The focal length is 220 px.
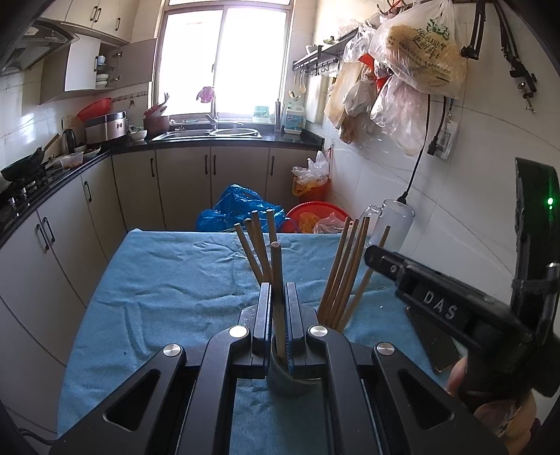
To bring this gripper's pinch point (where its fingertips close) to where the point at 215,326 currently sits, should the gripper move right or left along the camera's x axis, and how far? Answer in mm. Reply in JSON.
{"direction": "left", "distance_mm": 99}

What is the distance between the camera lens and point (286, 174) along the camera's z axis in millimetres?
1395

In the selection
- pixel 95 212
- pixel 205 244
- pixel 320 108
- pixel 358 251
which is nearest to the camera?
pixel 358 251

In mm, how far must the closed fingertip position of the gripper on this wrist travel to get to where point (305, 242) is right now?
405

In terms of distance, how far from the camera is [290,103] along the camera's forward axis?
149.2 cm

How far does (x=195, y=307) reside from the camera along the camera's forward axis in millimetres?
332

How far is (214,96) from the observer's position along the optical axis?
130.2cm

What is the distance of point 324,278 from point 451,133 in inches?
20.94

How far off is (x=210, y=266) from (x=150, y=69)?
1882 mm

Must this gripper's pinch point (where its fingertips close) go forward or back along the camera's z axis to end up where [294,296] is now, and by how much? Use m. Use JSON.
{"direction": "back", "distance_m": 0.024}

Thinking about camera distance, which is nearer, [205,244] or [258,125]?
[205,244]

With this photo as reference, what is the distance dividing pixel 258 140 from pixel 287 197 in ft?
1.473

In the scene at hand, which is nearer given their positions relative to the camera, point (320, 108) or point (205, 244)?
point (205, 244)

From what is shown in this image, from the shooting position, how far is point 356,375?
0.175ft

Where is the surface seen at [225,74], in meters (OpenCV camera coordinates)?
(-0.451, -1.361, 1.433)

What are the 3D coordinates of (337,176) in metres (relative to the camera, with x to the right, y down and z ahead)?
(0.331, -0.320, 1.144)

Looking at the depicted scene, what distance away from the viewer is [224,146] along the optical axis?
1222 millimetres

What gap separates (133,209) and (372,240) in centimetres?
154.8

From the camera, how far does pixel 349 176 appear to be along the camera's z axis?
101.3 centimetres

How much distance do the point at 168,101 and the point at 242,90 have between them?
2.096 ft

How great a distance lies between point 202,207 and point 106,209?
69.4 cm

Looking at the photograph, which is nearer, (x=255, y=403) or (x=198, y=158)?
(x=255, y=403)

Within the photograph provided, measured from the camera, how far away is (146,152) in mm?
1121

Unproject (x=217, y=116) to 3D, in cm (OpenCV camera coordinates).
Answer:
(-51.9, -100.0, 159.4)

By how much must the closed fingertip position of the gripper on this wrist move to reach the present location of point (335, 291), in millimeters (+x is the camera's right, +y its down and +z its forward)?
(62, 28, 91)

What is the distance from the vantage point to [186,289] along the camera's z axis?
0.360 meters

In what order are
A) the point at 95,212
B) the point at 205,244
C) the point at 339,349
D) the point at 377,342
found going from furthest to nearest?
the point at 95,212 > the point at 205,244 > the point at 377,342 > the point at 339,349
